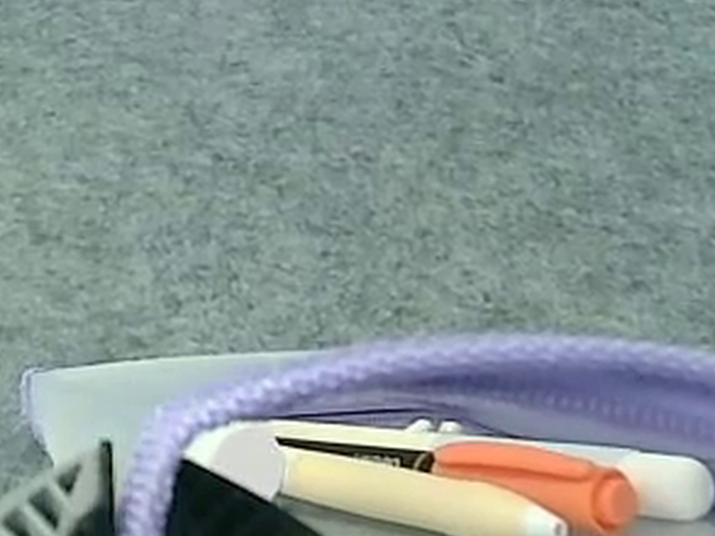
[request] In this picture, how far from the camera is the surface at (x=491, y=125)?
A: 41.4 cm B: 66.3 cm
[reply] A
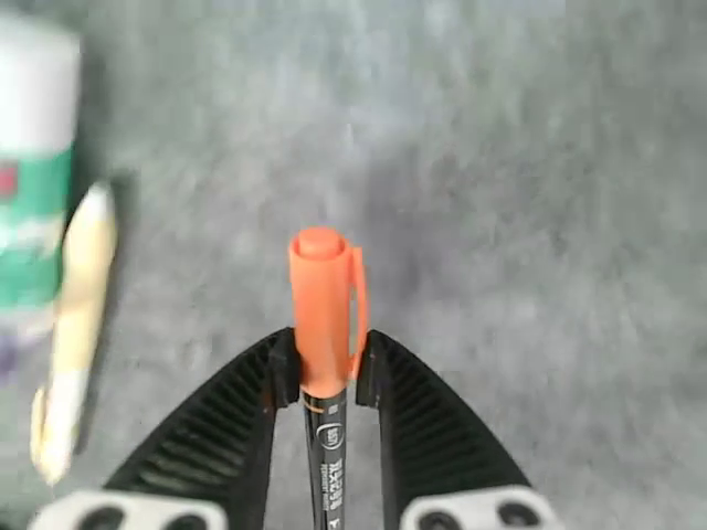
[request] In this picture, how far from the camera is the surface at (x=157, y=317)?
A: 7.7 cm B: 57.7 cm C: 29.5 cm D: 15.1 cm
[reply] D
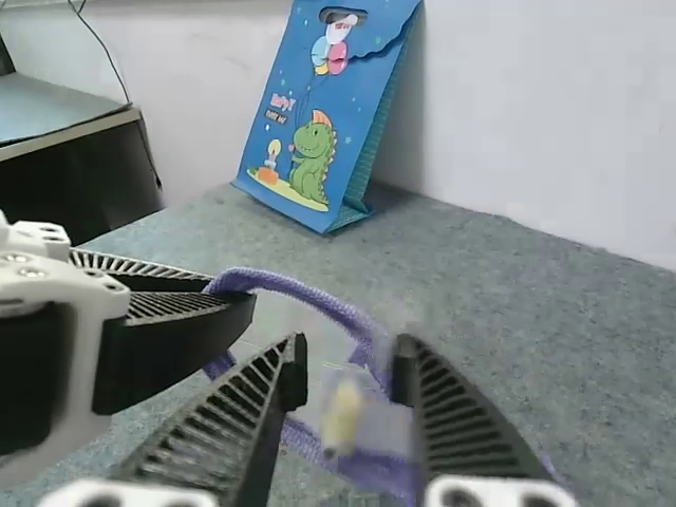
[request] In this picture, how far from the camera is the surface at (x=90, y=333)?
A: 10.8 cm B: 21.8 cm
[reply] A
